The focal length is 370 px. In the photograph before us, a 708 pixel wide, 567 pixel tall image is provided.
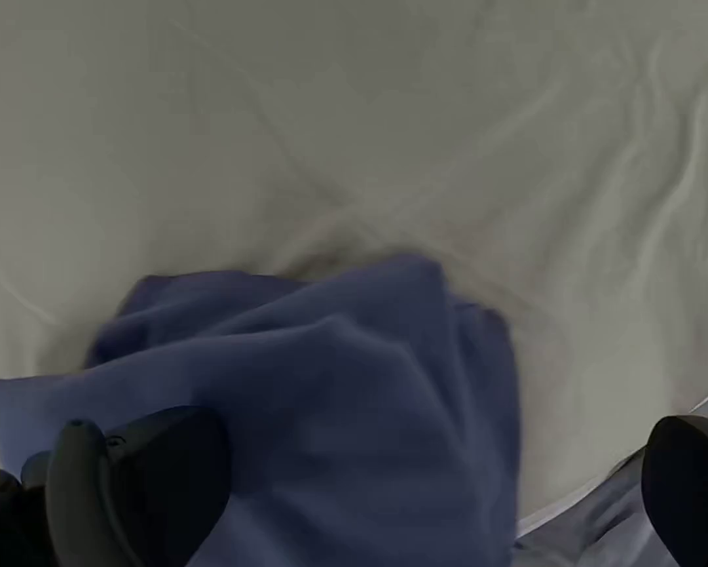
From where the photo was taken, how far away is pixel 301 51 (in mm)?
212

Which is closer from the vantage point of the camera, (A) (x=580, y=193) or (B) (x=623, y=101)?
(A) (x=580, y=193)

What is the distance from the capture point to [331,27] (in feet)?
0.716

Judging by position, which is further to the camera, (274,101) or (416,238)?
(274,101)

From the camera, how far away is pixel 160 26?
0.222m

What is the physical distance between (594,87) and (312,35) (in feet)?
0.699

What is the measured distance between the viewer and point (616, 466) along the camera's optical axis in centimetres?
15.4

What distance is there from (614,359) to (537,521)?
0.097 m

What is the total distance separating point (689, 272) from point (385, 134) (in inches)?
8.67

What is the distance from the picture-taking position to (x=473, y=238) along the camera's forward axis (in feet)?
0.591

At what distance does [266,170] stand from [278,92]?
2.14 inches

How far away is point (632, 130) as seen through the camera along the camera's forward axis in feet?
0.663

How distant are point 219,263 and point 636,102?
0.318 m

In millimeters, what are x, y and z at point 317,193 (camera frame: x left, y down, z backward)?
(20, -45, -186)

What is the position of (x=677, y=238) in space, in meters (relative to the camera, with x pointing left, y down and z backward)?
(-0.214, -0.025, -0.181)

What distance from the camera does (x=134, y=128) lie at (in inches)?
7.78

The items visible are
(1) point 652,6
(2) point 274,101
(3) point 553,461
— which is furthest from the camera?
(1) point 652,6

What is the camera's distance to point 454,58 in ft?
0.696

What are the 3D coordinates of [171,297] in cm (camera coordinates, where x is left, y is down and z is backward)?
(8.4, 0.8, -16.1)

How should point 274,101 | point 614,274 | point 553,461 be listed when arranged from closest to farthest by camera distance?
1. point 553,461
2. point 614,274
3. point 274,101

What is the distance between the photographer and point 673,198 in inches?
7.41

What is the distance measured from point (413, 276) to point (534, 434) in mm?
106

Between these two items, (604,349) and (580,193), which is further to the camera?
(580,193)
